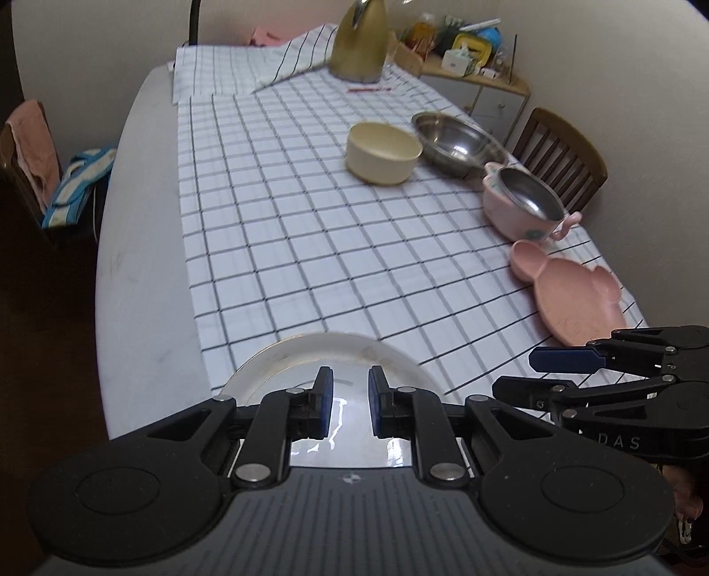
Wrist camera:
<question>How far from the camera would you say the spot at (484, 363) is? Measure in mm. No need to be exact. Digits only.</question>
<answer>338</answer>
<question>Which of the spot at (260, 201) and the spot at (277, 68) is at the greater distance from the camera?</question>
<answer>spot at (277, 68)</answer>
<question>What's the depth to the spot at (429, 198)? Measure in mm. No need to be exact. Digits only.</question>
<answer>483</answer>
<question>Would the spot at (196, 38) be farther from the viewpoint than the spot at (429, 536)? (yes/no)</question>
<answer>yes</answer>
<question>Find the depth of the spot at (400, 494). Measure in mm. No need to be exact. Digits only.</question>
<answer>54</answer>
